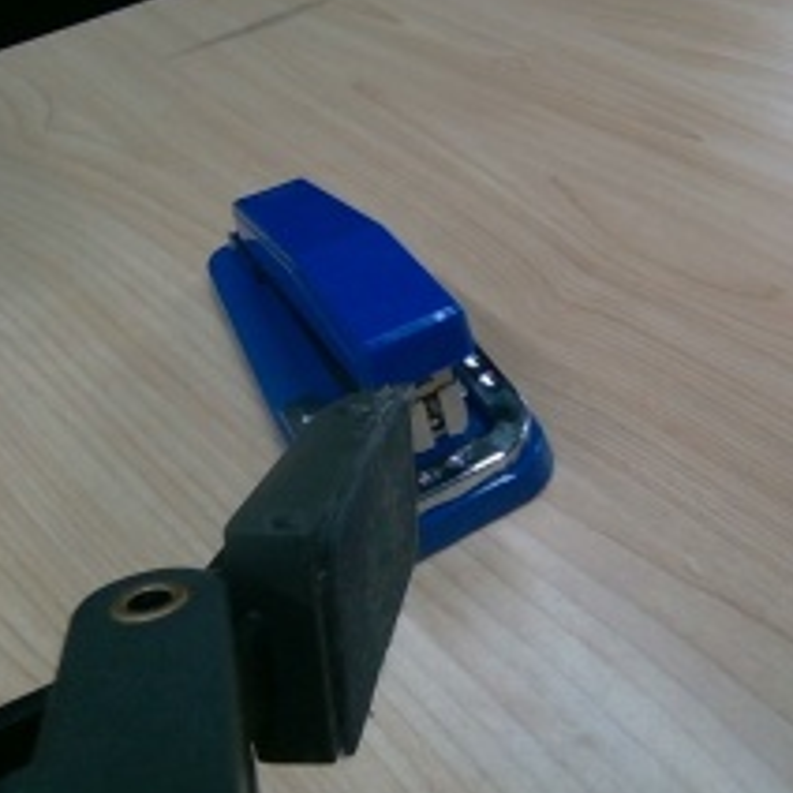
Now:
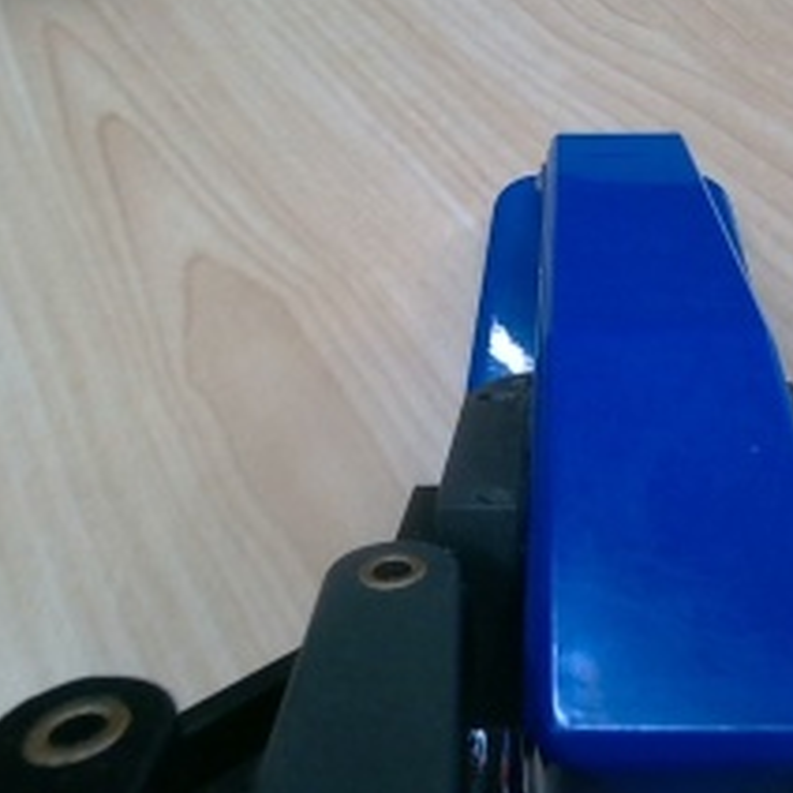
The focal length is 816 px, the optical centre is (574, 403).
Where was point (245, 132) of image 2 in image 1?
[28, 537]
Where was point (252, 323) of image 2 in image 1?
hidden
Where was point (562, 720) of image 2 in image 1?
moved
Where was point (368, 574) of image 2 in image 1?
on the gripper
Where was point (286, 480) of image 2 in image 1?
out of view
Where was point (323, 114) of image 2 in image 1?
[106, 503]
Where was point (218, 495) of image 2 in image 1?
out of view
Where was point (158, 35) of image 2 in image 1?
out of view
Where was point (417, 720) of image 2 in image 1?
on the gripper
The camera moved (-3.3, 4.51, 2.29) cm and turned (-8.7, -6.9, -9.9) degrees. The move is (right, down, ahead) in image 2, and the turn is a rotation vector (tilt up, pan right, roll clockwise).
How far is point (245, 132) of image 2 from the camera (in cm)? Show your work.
Match in image 1: (28, 537)
Lens distortion: small
Corrected for the turn = (28, 537) rotated by (8.7, 6.9, 9.9) degrees = (159, 327)
Parallax in y = 327 − 132 = 195 px
Pixels from centre = 327 − 403 = -76 px
Depth = (focal length × move down − pixels from centre × move ahead) / parallax = (816 × 4.51 − (-76) × 2.29) / 195 = (3680.16 − (-174.04)) / 195 = 3854.2 / 195 = 19.8 cm
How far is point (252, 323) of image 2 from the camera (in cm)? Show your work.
Match in image 1: hidden, so can't triangulate
Depth ≈ 16.2 cm
